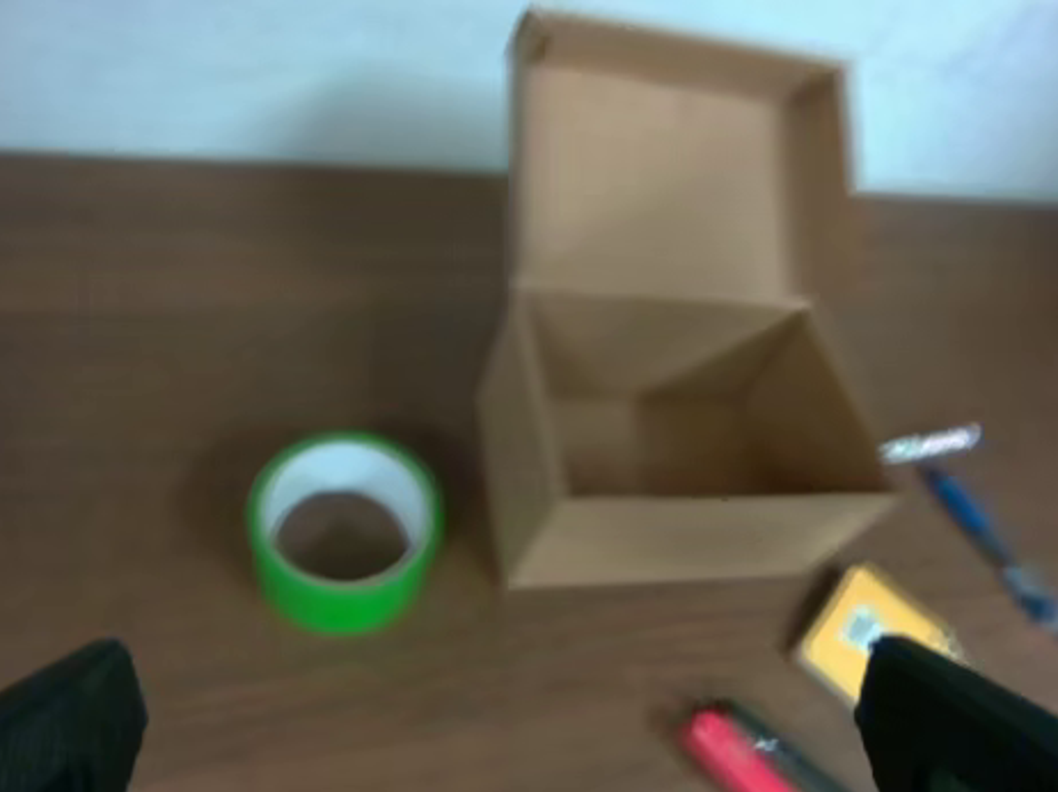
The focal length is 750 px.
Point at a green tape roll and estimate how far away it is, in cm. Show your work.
Pixel: (342, 461)
Edge pixels: (345, 433), (345, 632)
Size in pixels = 632 - 433 = 199 px
True size ~ 9.9 cm
Distance = focal length * true size / size in pixels = 750 * 9.9 / 199 = 37.3 cm
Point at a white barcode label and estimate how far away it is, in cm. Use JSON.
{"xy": [857, 630], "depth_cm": 42.8}
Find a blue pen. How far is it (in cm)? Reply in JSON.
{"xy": [1029, 594], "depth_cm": 48.8}
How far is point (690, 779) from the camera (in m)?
0.37
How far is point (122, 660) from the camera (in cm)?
9.2
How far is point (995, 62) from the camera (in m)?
0.64
